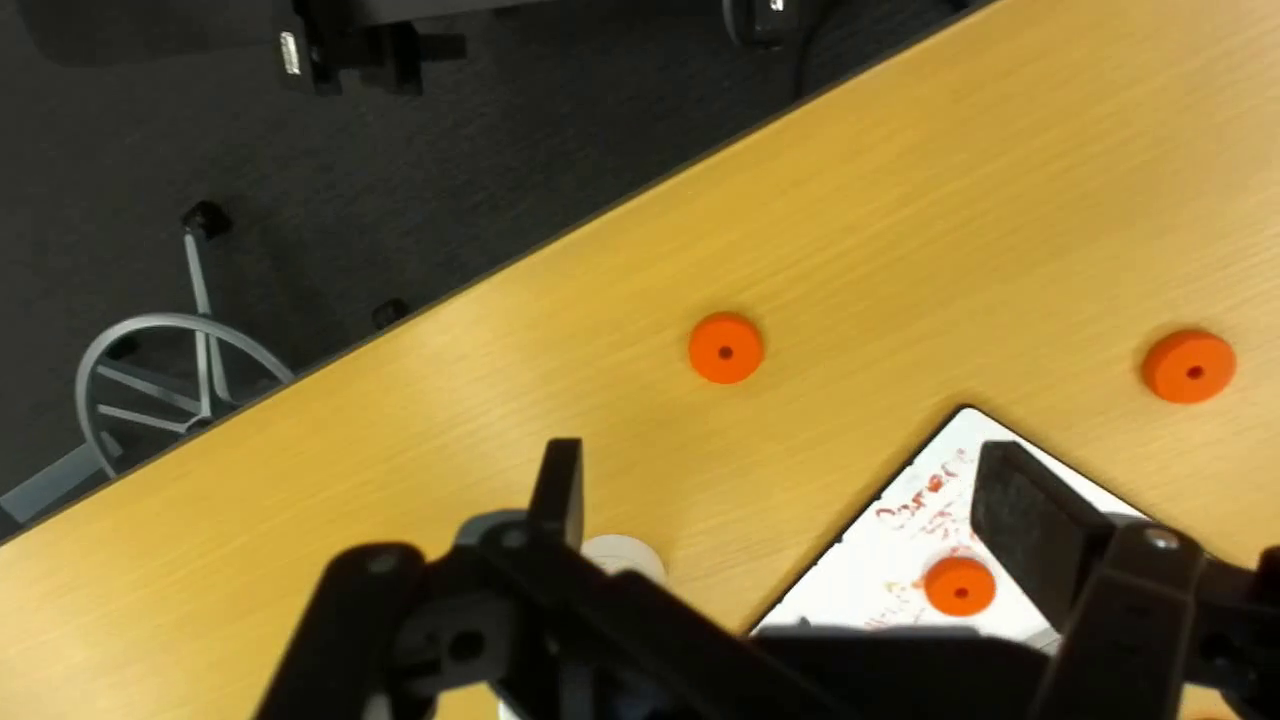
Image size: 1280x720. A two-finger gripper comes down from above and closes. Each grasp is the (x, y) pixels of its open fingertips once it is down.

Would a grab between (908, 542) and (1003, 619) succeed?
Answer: Yes

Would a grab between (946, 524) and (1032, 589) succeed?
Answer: No

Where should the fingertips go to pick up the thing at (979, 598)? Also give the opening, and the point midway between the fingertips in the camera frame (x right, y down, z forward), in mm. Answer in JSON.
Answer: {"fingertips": [[906, 595], [1009, 566]], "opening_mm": 59, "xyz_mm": [182, 125, 426]}

